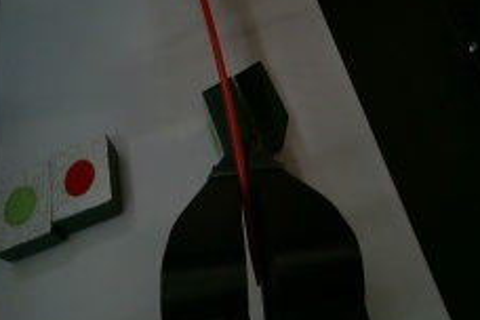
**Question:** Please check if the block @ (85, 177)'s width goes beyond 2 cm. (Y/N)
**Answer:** Y

